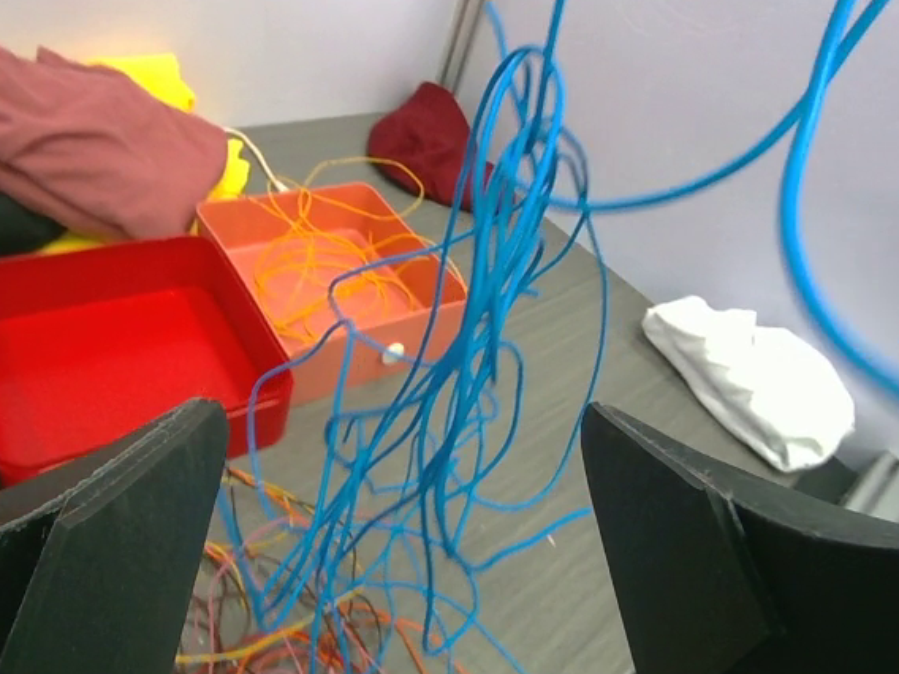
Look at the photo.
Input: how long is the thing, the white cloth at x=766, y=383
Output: 20.8 centimeters.
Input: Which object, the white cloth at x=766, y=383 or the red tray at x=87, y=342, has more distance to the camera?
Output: The white cloth.
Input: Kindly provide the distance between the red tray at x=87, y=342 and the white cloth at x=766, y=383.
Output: 60.0 centimeters.
